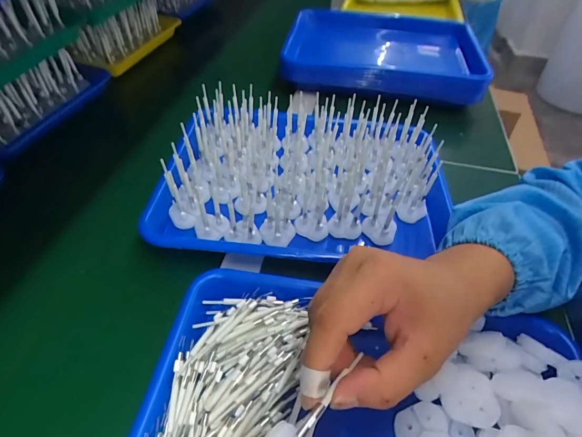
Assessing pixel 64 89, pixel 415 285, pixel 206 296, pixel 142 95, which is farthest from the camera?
pixel 142 95

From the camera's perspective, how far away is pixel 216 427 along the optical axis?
25.2 cm

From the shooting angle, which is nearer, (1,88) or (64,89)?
(1,88)

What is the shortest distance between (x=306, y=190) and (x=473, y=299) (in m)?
0.23

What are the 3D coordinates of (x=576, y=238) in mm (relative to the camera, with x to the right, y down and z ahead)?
(240, 17, 298)

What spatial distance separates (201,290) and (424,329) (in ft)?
0.64

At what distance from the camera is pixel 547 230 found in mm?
286

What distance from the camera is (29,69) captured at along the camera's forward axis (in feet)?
1.55

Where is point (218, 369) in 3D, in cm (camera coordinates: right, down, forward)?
(-5.6, 11.7, 27.4)

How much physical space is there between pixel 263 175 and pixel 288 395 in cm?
24.8

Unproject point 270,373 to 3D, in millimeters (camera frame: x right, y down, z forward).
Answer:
(-16, 120, 275)

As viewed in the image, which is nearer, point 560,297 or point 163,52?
point 560,297

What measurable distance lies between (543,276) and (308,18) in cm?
61.2

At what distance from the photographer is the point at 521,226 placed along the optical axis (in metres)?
0.28

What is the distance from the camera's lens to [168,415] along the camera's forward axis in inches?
9.78

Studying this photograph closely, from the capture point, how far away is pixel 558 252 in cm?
28.2

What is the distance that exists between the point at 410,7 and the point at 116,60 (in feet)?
2.76

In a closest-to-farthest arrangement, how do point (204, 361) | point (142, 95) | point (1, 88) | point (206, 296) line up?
point (204, 361) → point (206, 296) → point (1, 88) → point (142, 95)

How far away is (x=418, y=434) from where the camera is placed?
0.836 feet

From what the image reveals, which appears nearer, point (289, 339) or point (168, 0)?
point (289, 339)

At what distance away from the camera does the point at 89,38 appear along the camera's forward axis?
571 millimetres

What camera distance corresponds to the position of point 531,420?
24.2cm

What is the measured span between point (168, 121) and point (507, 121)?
1047 mm
